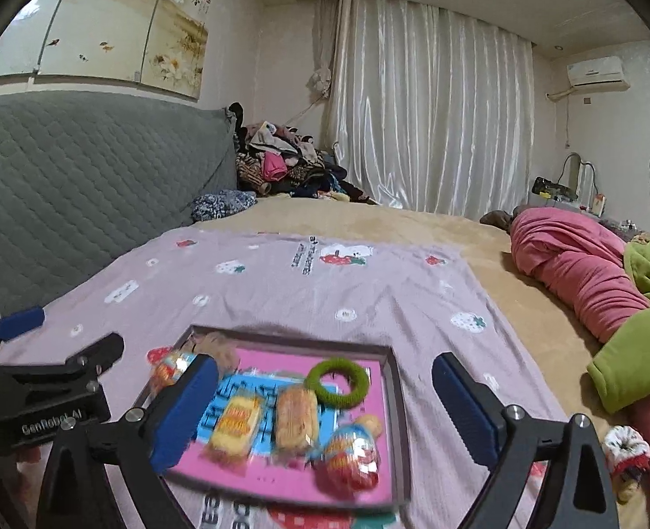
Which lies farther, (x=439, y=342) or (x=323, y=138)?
(x=323, y=138)

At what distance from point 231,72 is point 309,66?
2.783 ft

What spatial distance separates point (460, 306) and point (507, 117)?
279.5 centimetres

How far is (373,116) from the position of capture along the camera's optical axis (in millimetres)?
2195

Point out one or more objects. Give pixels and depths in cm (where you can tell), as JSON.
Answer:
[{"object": "pink blanket", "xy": [586, 270]}, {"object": "small sock", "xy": [626, 448]}, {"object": "tray", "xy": [285, 341], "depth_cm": 38.1}]

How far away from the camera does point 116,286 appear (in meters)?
0.493

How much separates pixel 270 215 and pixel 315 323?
78.4 cm

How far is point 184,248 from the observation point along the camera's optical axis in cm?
71.2

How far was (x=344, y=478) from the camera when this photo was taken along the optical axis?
0.593ft

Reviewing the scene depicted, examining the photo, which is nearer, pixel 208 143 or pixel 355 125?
pixel 208 143

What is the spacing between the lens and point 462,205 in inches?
96.88

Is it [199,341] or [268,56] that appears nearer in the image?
[199,341]

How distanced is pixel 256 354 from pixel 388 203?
211.1cm

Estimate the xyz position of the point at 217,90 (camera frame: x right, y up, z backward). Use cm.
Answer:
(-79.3, 130.0, -160.8)

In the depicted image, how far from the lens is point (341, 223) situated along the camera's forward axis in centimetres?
109.8

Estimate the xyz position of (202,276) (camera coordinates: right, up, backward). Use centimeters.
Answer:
(-27.6, -2.5, -56.7)

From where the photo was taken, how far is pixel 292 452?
220 mm

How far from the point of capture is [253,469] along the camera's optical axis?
0.211 meters
